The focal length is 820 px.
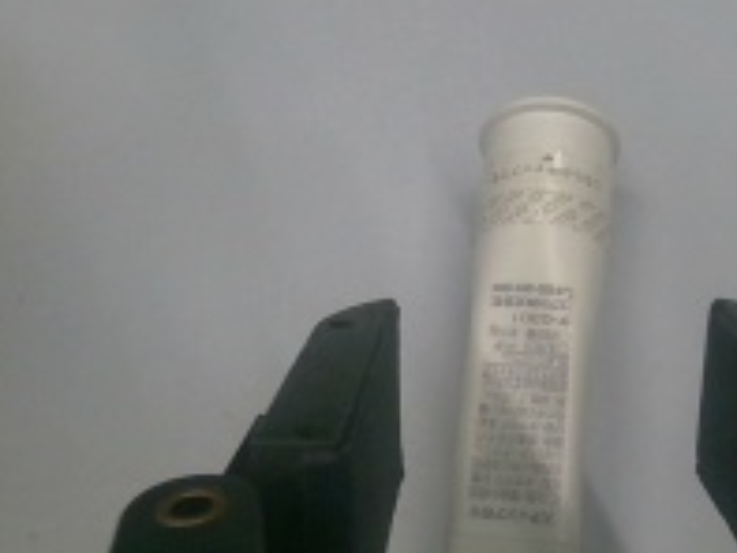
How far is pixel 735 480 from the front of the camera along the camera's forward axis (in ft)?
0.27

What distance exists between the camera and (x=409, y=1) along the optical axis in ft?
0.66

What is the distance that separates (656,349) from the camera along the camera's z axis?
0.14 meters

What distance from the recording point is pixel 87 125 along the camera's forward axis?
0.20m

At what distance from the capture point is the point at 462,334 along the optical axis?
6.04 inches

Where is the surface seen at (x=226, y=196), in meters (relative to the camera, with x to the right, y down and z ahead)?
(-0.030, -0.017, 0.180)

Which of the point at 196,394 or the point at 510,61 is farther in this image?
the point at 510,61

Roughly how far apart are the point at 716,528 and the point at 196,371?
98 mm

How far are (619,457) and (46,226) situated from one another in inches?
5.07

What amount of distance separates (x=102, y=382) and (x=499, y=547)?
3.41 inches

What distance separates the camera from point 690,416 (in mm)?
137

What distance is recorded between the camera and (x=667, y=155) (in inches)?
6.50

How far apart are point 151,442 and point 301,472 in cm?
9.1

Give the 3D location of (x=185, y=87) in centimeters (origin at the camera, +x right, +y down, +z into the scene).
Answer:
(-4.2, -4.4, 19.9)

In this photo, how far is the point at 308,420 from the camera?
0.08 m

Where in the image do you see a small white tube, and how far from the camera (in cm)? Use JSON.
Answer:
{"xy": [525, 364], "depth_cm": 12.5}

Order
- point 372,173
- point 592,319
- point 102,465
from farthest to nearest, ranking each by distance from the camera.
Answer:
point 372,173 → point 102,465 → point 592,319

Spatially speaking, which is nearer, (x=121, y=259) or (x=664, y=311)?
(x=664, y=311)
